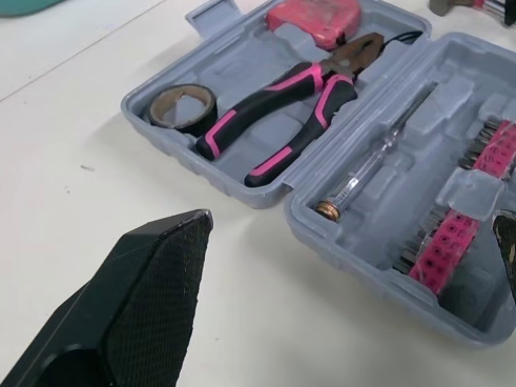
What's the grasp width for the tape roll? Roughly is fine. The true width of the tape roll is 0.04 meters.
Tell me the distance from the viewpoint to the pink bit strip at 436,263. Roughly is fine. The distance from the camera to the pink bit strip at 436,263 is 0.20 meters.
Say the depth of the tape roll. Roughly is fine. The depth of the tape roll is 0.26 meters.
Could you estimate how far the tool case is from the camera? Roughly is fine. The range from the camera to the tool case is 0.28 meters.
